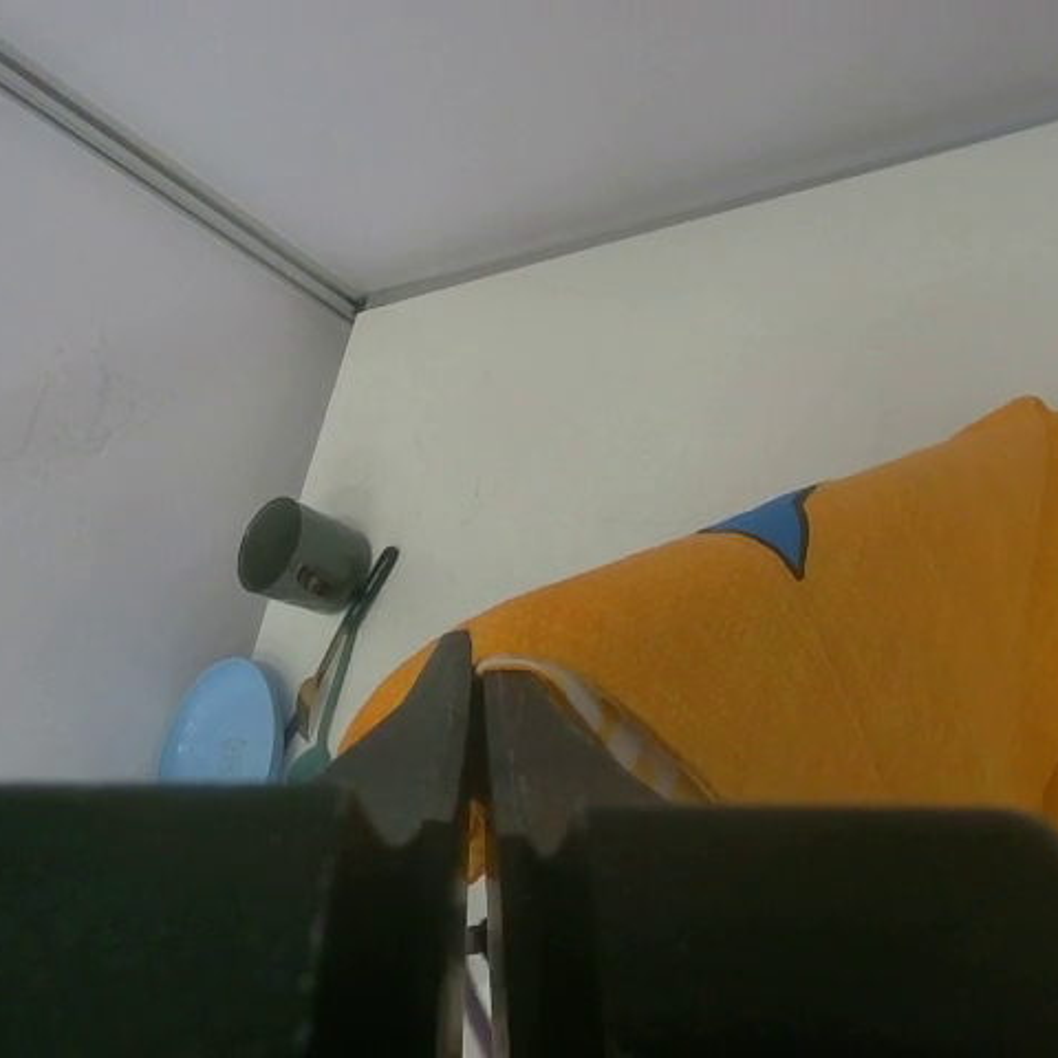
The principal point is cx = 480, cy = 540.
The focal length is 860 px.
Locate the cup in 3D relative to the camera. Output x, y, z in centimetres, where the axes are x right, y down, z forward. (-14.8, 1.7, 72.4)
